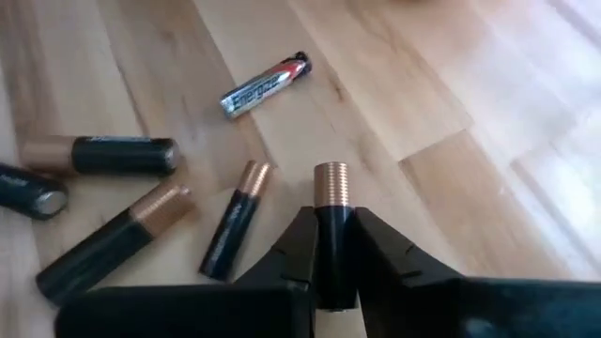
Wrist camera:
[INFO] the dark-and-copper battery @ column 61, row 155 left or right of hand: Left
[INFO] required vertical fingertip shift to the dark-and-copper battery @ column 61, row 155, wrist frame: 1 in up
